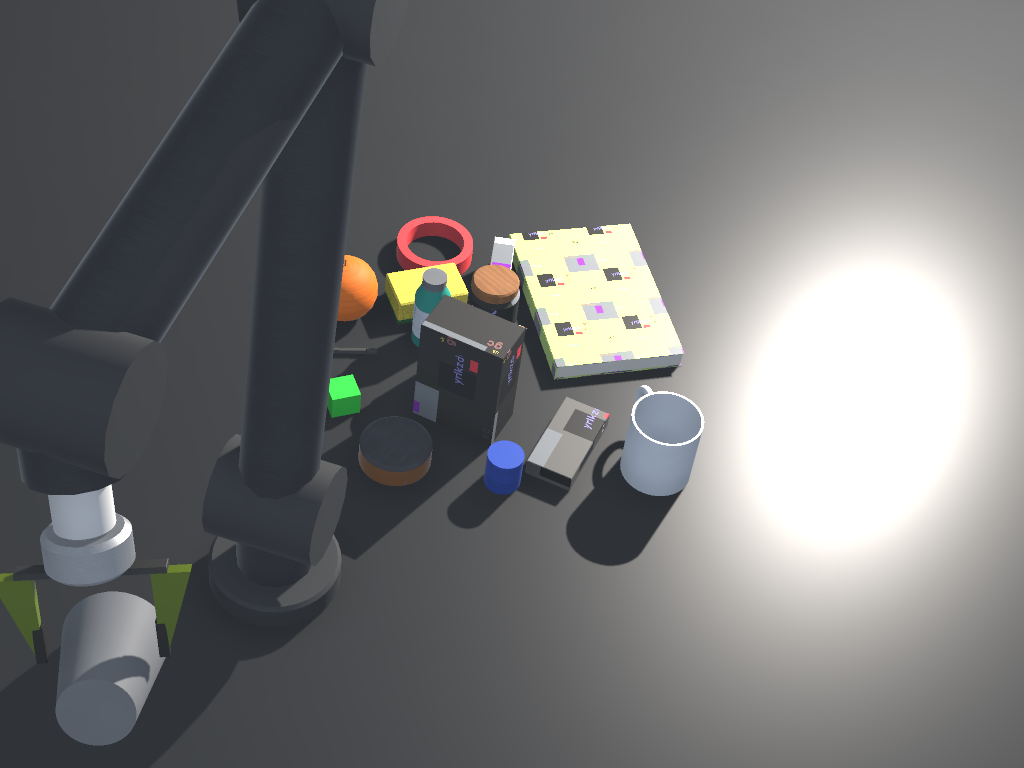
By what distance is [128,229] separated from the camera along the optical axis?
1361 mm

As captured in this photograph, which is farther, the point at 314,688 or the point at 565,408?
the point at 565,408

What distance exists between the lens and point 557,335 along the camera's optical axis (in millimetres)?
2222

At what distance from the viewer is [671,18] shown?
2762mm

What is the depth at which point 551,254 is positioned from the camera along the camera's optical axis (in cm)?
232.5

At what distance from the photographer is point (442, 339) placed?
2.030 m

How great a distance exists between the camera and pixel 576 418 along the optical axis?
2129 millimetres

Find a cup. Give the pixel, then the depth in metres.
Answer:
(106,666), 1.409 metres

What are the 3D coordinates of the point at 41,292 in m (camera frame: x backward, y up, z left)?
(-2.212, 0.114, 0.587)

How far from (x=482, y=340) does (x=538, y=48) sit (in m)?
0.797

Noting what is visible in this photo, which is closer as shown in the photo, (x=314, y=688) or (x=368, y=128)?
(x=314, y=688)

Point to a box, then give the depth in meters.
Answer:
[567,443], 2.100 meters

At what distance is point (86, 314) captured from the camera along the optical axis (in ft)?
4.360

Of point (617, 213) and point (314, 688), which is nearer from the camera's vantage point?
point (314, 688)

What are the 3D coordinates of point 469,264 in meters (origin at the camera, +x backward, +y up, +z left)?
(-2.324, 0.157, 0.056)

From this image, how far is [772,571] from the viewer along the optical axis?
202.8 cm

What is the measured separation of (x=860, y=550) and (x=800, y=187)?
2.131 ft

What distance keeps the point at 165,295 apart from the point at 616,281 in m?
1.026

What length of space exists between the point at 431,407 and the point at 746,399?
0.400m
